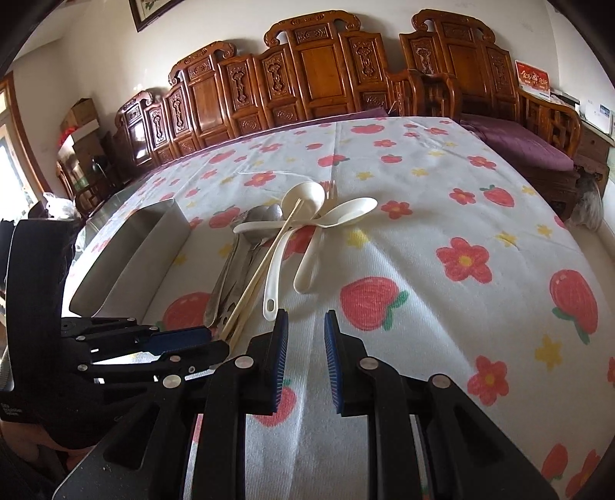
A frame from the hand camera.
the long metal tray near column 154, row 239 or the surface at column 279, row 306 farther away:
the long metal tray near column 154, row 239
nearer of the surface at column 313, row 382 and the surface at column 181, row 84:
the surface at column 313, row 382
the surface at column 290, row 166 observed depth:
39.5 cm
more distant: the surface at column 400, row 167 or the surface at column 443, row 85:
the surface at column 443, row 85
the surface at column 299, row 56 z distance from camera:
90.4 cm
